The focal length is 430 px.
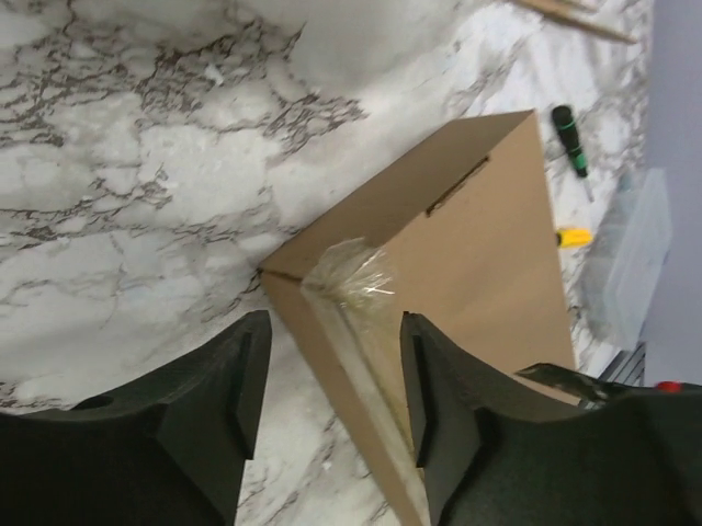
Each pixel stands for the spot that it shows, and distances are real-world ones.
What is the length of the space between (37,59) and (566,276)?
0.488 metres

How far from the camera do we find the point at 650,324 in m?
0.706

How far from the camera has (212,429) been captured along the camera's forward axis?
0.284ft

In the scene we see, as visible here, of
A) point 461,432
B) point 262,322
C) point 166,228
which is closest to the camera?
point 461,432

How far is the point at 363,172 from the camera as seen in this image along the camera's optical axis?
25.1cm

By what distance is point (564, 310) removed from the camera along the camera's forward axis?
0.320m

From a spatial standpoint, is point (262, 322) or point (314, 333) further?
point (314, 333)

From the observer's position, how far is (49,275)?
6.07 inches

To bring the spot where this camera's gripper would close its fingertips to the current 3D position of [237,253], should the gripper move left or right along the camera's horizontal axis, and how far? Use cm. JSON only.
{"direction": "left", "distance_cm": 4.9}

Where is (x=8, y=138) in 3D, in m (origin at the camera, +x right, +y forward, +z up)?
(-0.115, 0.142, 0.043)

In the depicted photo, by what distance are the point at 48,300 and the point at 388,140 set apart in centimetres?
19.2

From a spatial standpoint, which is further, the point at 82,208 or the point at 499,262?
the point at 499,262

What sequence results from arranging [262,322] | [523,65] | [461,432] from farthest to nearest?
[523,65]
[262,322]
[461,432]

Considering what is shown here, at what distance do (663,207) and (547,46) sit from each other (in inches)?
12.06

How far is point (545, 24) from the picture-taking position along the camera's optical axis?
1.228 feet

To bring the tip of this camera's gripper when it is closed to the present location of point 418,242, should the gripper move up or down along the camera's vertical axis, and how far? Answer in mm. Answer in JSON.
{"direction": "up", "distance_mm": 30}

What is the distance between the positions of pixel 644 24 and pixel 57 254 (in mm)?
696

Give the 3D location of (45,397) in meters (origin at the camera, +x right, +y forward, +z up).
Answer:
(-0.115, 0.158, -0.048)

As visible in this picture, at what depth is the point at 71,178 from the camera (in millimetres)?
155

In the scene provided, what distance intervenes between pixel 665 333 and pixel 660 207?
0.871 feet

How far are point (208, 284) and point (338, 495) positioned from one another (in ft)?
0.550

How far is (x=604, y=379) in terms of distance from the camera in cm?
62.8

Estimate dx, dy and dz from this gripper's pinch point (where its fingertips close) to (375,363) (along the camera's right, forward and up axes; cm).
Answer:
(1.6, 3.5, -2.2)

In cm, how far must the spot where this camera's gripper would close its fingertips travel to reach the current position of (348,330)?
2.7

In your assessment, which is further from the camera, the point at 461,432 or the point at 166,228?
the point at 166,228

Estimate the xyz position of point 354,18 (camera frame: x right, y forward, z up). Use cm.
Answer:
(0.0, 23.2, 13.6)

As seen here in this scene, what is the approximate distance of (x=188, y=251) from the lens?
0.615ft
